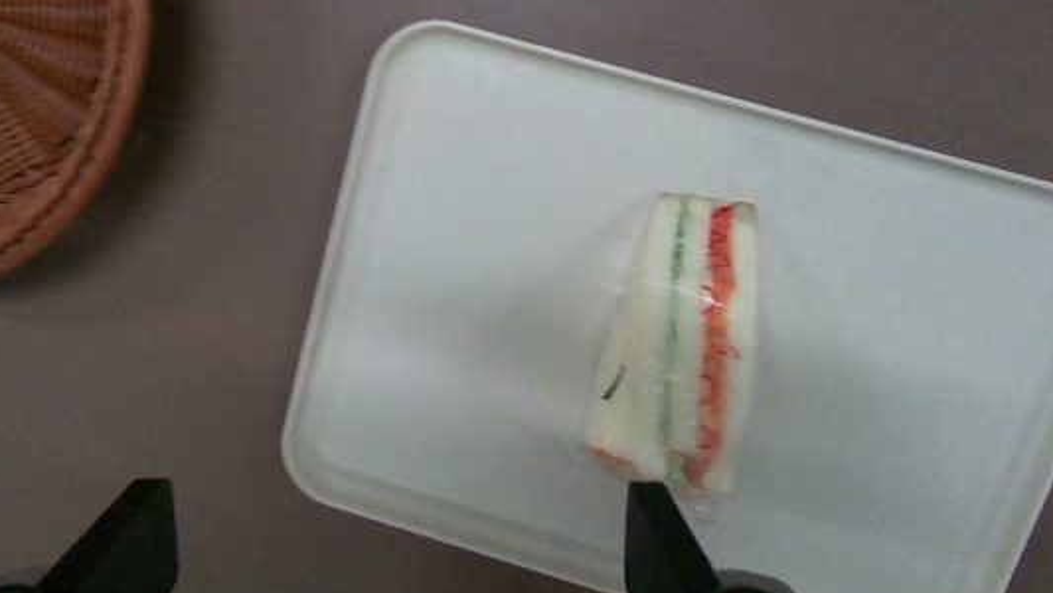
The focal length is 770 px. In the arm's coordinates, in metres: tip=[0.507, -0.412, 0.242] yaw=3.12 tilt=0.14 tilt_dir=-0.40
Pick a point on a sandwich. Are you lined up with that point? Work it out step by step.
Sandwich: pixel (686, 344)
Where the gripper would land: (496, 291)
Offset right in the picture ~ 0.092 m
Offset up in the picture ~ -0.019 m
Picture right, in the arm's axes = (cos(yaw), sin(yaw)) = (cos(3.12), sin(3.12)) = (-1.000, 0.022)
Picture up, in the arm's axes = (-sin(yaw), cos(yaw)) = (-0.022, -1.000)
Move = offset right * picture right + offset up * picture up = 0.092 * (-1.000, 0.022) + (-0.019) * (-0.022, -1.000) = (-0.092, 0.021) m
Target = tip + move = (0.507, -0.412) + (-0.092, 0.021) = (0.415, -0.391) m
Distance to move = sqrt((-0.092)**2 + 0.021**2) = 0.094 m
Lined up (within 0.02 m)? 0.094 >= 0.02, so no
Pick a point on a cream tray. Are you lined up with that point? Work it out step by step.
Cream tray: pixel (479, 257)
Where the gripper would land: (496, 291)
Offset right in the picture ~ -0.009 m
Offset up in the picture ~ 0.018 m
Picture right, in the arm's axes = (cos(yaw), sin(yaw)) = (cos(3.12), sin(3.12)) = (-1.000, 0.022)
Picture up, in the arm's axes = (-sin(yaw), cos(yaw)) = (-0.022, -1.000)
Move = offset right * picture right + offset up * picture up = -0.009 * (-1.000, 0.022) + 0.018 * (-0.022, -1.000) = (0.009, -0.018) m
Target = tip + move = (0.507, -0.412) + (0.009, -0.018) = (0.516, -0.430) m
Distance to move = sqrt(0.009**2 + (-0.018)**2) = 0.02012 m
Lined up (within 0.02 m)? 0.02012 >= 0.02, so no
